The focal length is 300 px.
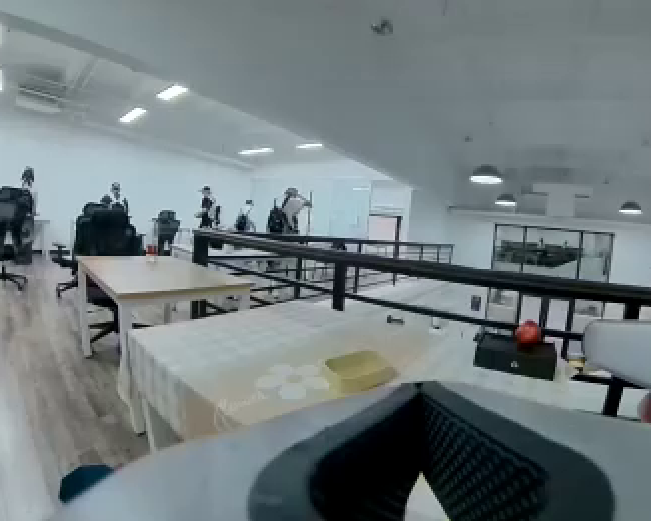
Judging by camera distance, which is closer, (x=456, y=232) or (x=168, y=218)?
(x=168, y=218)

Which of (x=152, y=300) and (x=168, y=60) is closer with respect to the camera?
(x=152, y=300)

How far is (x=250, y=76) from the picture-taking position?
8.207 ft

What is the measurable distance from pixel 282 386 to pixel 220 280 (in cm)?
130.9

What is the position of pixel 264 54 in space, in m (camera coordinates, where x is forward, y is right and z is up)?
(2.497, -0.652, 1.855)

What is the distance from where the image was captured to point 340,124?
350.6 centimetres

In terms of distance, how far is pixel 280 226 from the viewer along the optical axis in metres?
4.35

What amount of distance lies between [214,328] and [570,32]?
4.09 metres

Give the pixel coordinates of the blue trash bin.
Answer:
[86, 482]

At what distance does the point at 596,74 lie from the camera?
7.828ft

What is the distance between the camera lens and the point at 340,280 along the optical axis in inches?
64.77

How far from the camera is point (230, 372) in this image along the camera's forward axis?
2.513 feet

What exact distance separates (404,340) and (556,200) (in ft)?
20.82

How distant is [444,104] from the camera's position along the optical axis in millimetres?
4114

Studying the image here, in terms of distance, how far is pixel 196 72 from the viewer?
2165 millimetres

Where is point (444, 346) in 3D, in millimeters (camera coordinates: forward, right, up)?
(993, 405, -313)

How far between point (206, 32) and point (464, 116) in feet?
13.12

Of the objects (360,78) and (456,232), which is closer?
(360,78)
